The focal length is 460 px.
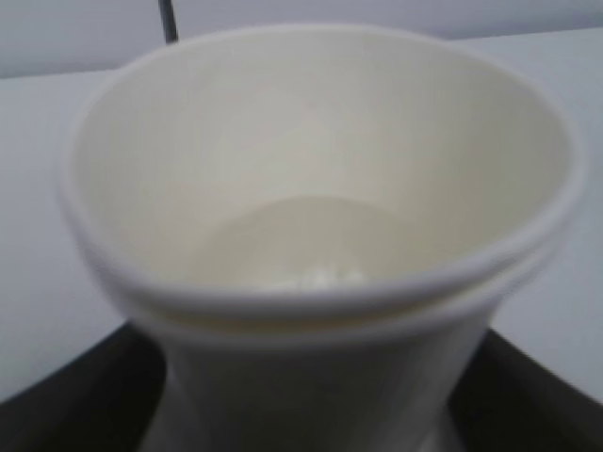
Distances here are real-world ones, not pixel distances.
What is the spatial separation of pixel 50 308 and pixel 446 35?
11.68 inches

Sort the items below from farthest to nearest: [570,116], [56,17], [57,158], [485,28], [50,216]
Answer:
[485,28]
[56,17]
[570,116]
[57,158]
[50,216]

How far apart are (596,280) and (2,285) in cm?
18.5

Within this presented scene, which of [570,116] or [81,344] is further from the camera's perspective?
[570,116]

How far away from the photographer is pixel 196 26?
28.5 cm

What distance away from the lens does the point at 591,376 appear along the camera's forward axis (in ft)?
0.40

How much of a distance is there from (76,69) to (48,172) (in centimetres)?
12.8

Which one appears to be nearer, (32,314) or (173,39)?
(32,314)

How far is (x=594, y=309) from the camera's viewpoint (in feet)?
0.46

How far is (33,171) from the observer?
191mm

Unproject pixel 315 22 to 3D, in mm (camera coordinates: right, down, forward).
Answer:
(9, -121, 298)

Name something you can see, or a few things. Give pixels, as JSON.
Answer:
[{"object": "cup", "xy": [321, 188]}]

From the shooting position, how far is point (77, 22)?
0.894 feet

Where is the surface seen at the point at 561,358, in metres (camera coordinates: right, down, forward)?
(0.070, 0.040, 0.126)

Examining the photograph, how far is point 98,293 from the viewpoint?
141 mm

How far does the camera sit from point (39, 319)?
133 millimetres

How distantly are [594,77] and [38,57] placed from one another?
1.071ft

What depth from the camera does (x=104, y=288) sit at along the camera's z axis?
0.460 feet
